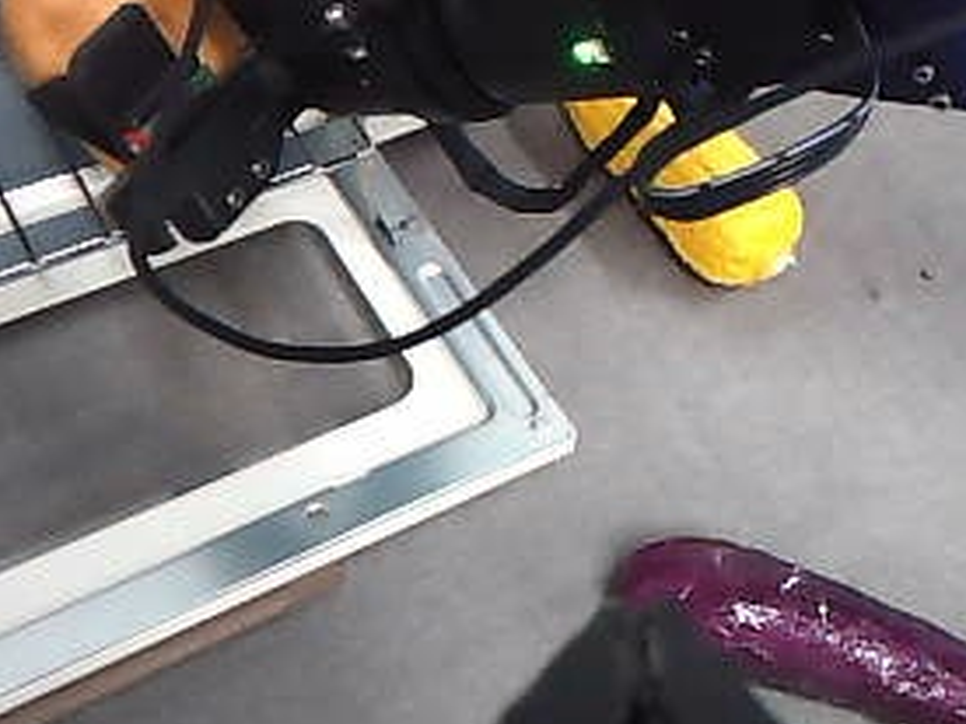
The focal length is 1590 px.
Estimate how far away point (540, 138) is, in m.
0.640
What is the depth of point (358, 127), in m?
0.583
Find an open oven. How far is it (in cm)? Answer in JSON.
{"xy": [19, 372], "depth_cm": 54.7}
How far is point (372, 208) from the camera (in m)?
0.582
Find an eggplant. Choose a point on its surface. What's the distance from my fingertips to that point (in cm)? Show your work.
Where the fingertips would meet: at (649, 716), depth ≈ 12.3 cm
Eggplant: at (855, 666), depth ≈ 48.9 cm
Ahead = object depth - fingertip depth = 48.9 - 12.3 = 36.6 cm
Right of the fingertips ≈ 6.7 cm
Down from the fingertips ≈ 7.3 cm
Straight-line distance = √(ahead² + right² + down²) = √(36.6² + 6.7² + 7.3²) = 37.9 cm
